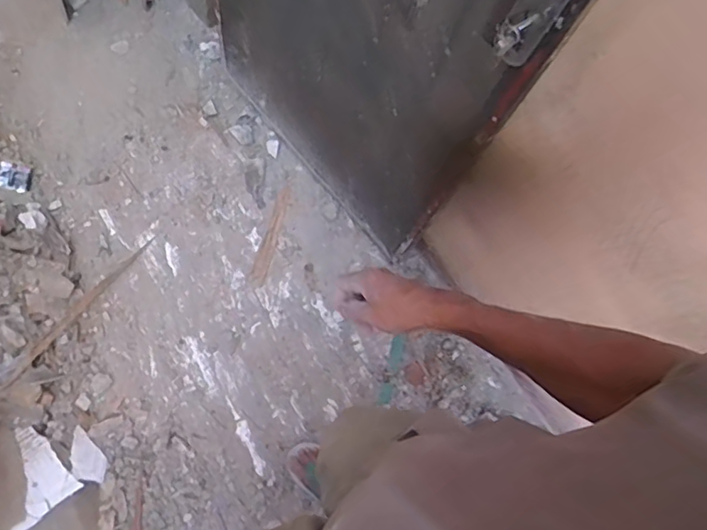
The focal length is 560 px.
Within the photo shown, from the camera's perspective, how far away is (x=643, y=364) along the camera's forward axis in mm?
493

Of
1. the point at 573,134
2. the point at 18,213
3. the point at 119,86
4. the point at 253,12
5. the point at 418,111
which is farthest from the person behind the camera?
the point at 119,86

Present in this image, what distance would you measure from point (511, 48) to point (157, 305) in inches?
42.44

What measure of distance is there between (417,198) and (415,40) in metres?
0.406

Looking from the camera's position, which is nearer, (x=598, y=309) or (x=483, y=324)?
(x=483, y=324)

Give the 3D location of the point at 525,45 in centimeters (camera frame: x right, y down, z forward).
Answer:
(21.1, -27.6, 72.4)

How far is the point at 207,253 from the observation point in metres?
1.512

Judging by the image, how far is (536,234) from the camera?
1073 millimetres

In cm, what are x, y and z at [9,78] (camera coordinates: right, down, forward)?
(-104.5, -56.7, 153.6)

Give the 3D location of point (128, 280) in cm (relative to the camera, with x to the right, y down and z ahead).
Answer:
(-61.2, 4.5, 144.8)

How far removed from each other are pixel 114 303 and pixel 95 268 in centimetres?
11.4

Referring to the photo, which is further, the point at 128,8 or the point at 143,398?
the point at 128,8

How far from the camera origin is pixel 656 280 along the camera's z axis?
0.926 metres

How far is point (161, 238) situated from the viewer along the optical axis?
1.500 metres

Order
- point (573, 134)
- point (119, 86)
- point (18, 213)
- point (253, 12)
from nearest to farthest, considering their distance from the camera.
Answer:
point (573, 134)
point (253, 12)
point (18, 213)
point (119, 86)

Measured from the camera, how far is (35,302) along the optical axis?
4.332 feet

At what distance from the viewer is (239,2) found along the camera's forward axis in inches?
48.96

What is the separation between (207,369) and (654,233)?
3.349 feet

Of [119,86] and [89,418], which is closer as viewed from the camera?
[89,418]

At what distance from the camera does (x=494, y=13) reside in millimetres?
721

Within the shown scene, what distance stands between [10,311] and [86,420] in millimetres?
333

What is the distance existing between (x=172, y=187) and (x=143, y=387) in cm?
56.7

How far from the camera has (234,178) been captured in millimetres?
1593
